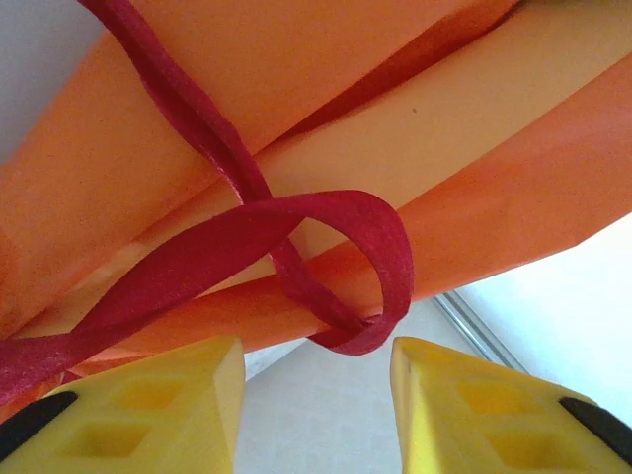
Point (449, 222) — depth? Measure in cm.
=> Around 12.5 cm.
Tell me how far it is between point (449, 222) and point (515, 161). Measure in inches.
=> Around 1.1 in.
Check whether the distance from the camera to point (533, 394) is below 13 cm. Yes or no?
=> Yes.
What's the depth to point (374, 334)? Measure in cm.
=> Around 10.9 cm.
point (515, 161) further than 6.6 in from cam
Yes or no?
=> No.
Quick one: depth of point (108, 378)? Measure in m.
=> Around 0.069 m.
